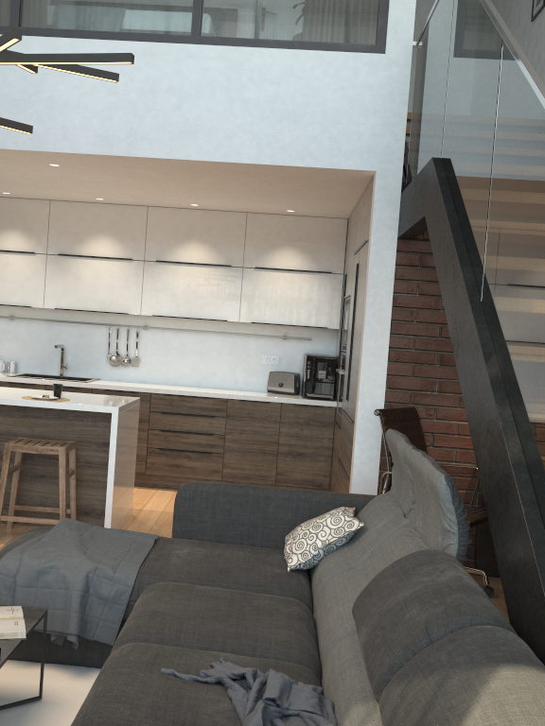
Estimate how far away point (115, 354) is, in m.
7.557
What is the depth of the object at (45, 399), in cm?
542.1
